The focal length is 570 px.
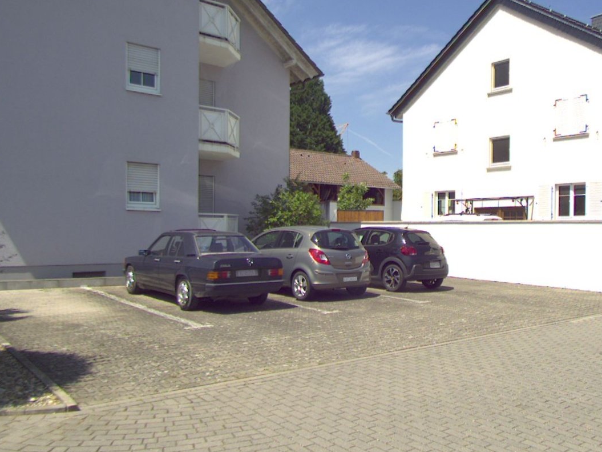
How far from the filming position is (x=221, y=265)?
9.62 m

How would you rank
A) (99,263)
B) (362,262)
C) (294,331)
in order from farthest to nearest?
(99,263) → (362,262) → (294,331)

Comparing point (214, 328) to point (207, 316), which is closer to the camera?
point (214, 328)

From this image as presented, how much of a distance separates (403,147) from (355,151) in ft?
53.5

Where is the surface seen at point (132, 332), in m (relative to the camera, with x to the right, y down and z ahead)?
(-2.27, 1.40, 7.98)

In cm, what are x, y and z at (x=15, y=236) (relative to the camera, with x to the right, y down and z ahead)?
(-627, 23, 1326)

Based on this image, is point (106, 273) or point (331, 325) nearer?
point (331, 325)

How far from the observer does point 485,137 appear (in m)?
21.8

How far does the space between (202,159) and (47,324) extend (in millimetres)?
9927

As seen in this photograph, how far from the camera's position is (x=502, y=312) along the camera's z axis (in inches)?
380

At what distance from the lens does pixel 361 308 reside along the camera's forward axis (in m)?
10.2

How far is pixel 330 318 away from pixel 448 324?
190 centimetres

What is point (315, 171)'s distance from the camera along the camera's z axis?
3568 centimetres

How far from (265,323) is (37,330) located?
3101 mm

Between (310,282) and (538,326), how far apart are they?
4533 mm

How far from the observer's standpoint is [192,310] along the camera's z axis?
997 centimetres

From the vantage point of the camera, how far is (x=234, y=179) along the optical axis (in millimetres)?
18536

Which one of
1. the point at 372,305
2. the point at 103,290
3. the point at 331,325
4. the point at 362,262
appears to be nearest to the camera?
the point at 331,325

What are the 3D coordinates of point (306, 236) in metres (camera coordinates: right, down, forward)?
(0.12, 0.22, 11.60)

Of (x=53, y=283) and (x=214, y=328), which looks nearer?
(x=214, y=328)

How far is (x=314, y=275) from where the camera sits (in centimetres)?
1122

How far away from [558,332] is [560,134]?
1323 cm

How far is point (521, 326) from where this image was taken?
846 centimetres
